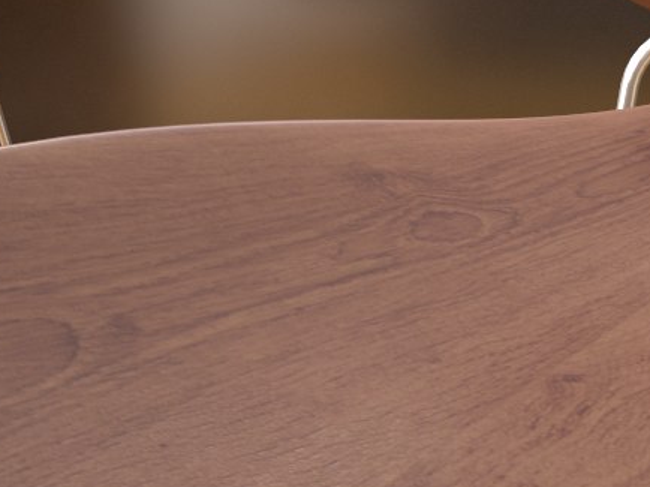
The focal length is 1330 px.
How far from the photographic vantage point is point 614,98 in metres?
1.87

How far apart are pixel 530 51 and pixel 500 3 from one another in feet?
0.27

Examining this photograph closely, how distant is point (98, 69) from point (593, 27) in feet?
2.77

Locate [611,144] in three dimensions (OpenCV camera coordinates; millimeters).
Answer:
(55, -19, 252)

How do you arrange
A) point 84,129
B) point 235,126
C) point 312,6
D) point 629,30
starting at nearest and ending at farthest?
point 235,126, point 629,30, point 312,6, point 84,129

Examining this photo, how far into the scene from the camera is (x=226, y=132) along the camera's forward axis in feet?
0.72

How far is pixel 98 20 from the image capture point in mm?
2208

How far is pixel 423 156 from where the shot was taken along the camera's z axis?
24 cm

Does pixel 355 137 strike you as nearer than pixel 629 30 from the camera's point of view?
Yes

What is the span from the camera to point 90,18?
2212mm

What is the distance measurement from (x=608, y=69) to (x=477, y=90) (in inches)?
7.9

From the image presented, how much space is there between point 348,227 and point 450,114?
1.79 meters

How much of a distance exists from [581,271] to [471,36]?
177 cm

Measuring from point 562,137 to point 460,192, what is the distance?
3cm

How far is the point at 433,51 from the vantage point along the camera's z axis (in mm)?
1972

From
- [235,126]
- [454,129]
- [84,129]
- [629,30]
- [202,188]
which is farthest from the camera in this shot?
[84,129]

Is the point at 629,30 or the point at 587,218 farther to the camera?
the point at 629,30

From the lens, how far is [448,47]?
1960 mm

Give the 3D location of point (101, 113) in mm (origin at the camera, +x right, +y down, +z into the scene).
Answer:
(-374, -220, 2245)

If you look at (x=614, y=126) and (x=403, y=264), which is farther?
(x=614, y=126)

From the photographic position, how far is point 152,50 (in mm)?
2178

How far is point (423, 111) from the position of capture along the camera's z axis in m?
2.00

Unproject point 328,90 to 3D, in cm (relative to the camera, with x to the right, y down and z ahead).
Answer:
(1, -24, 206)
